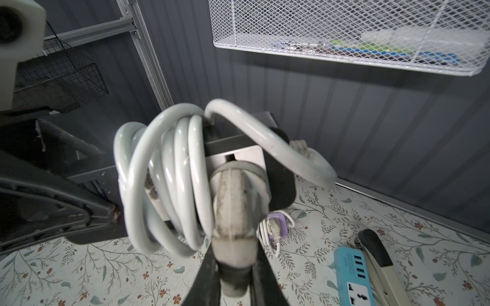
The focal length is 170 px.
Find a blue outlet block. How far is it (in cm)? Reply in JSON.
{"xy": [353, 277], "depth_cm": 33.5}
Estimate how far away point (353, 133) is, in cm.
43.4
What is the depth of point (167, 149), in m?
0.086
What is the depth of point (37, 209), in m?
0.098
